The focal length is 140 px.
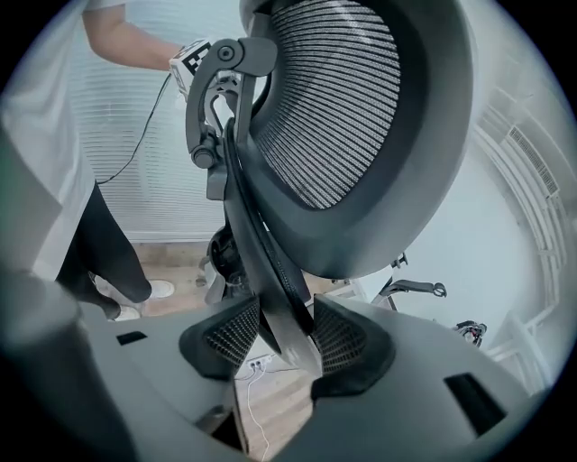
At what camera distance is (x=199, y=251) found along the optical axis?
102.8 centimetres

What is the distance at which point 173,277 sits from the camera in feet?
2.610

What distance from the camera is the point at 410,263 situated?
74.30 inches

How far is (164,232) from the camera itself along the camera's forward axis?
89.0cm

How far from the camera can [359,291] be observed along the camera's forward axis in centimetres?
65.4

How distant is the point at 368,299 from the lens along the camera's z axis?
615mm

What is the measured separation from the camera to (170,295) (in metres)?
0.721
